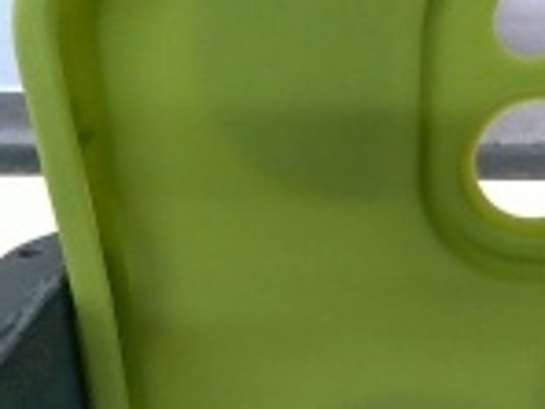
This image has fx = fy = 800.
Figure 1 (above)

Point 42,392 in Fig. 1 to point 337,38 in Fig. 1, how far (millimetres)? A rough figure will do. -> 42 millimetres
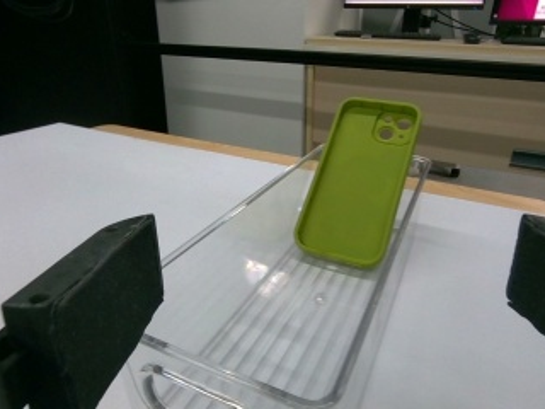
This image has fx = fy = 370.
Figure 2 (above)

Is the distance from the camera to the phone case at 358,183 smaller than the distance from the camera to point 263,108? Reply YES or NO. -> YES
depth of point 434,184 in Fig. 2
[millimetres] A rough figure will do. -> 488 millimetres
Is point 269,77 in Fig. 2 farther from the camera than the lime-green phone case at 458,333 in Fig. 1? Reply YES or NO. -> YES
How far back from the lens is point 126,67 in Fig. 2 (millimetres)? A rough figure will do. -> 1557 millimetres
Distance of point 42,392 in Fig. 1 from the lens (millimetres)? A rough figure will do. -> 74 millimetres
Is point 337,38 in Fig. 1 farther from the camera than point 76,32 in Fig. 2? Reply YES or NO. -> NO
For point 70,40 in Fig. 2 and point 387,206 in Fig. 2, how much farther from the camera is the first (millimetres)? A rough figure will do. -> 1145 millimetres
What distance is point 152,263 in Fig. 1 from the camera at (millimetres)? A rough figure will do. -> 82 millimetres
